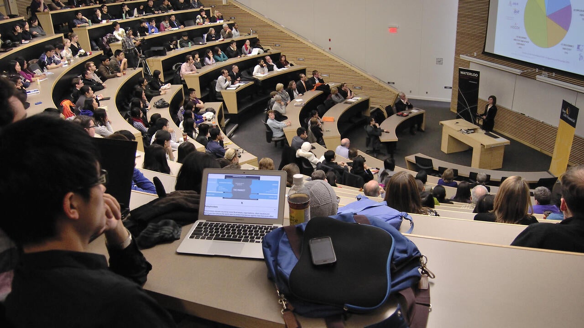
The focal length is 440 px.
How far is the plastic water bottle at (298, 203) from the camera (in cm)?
176.3
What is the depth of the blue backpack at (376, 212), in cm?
202.5
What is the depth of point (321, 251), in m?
1.479
